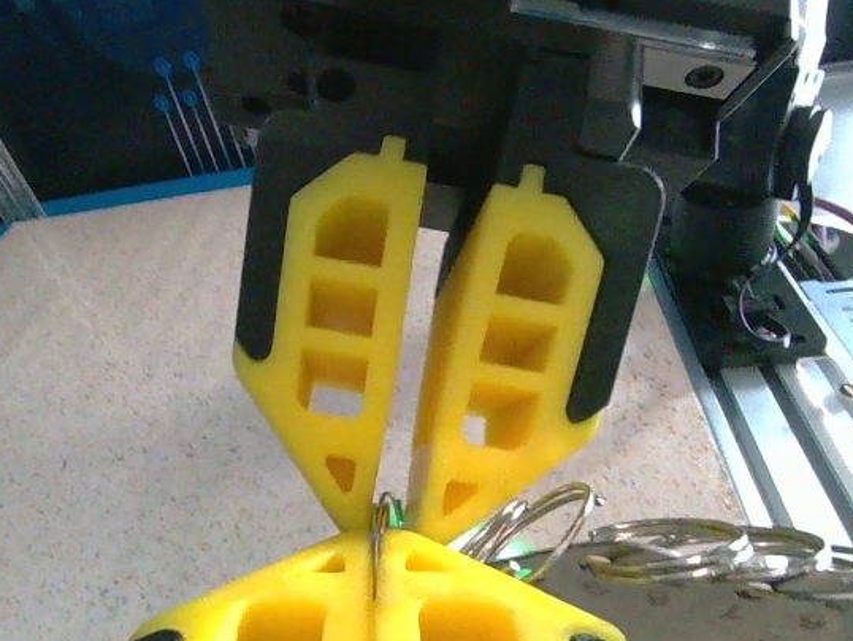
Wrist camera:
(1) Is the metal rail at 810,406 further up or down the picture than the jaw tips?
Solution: up
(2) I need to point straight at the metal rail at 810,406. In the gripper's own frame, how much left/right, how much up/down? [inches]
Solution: right by 9.5 inches, down by 4.5 inches
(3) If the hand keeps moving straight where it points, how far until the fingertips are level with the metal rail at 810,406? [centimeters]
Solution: 22.3 centimeters
